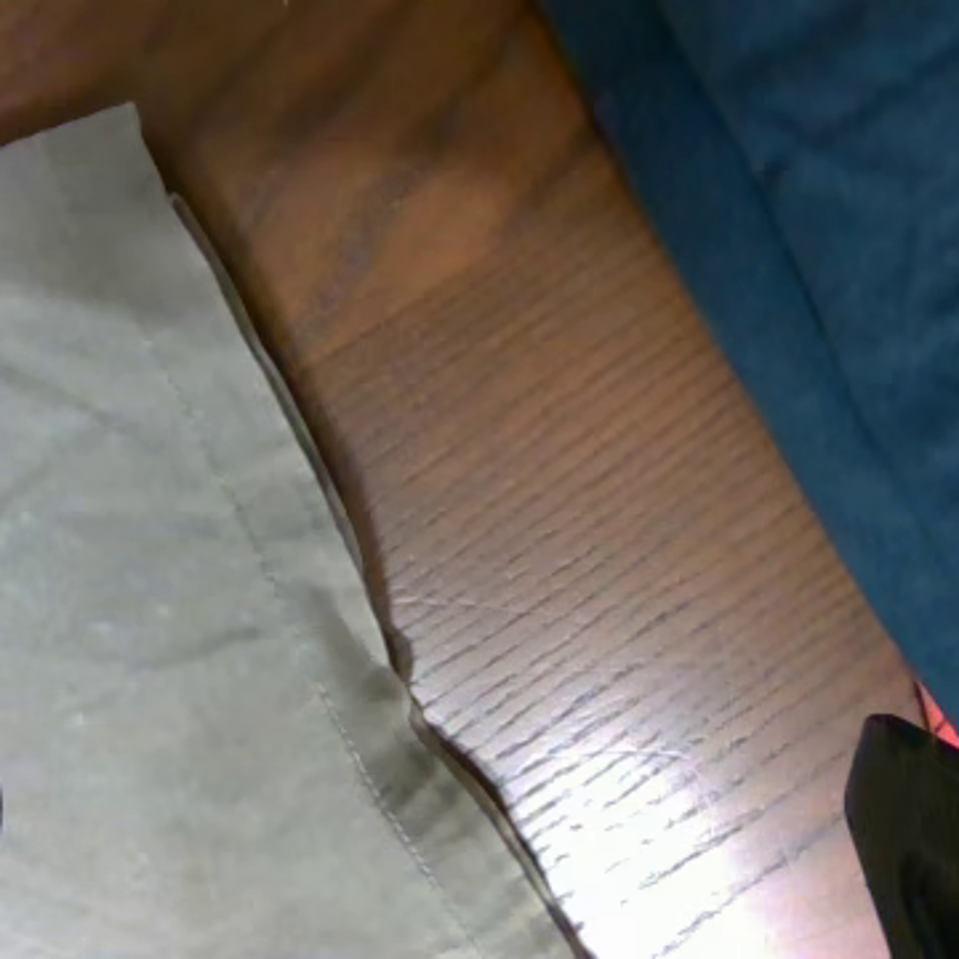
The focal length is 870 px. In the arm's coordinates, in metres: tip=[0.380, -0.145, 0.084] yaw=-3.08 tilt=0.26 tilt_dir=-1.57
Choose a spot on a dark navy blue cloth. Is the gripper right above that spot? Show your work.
Dark navy blue cloth: pixel (952, 185)
Going straight down, the gripper lands at: (411, 566)
Offset right in the image ≈ 0.101 m
Offset up in the image ≈ 0.077 m
Image right, in the arm's axes = (cos(yaw), sin(yaw)) = (cos(-3.08), sin(-3.08)) = (-0.998, -0.062)
Image up, in the arm's axes = (-sin(yaw), cos(yaw)) = (0.062, -0.998)
Move = offset right · image right + offset up · image up = 0.101 · (-0.998, -0.062) + 0.077 · (0.062, -0.998) = (-0.096, -0.083) m
New position = tip + move = (0.380, -0.145) + (-0.096, -0.083) = (0.284, -0.228) m
Length of the move = √((-0.096)² + (-0.083)²) = 0.127 m
Lined up (within 0.02 m)? 0.127 ≥ 0.02, so no
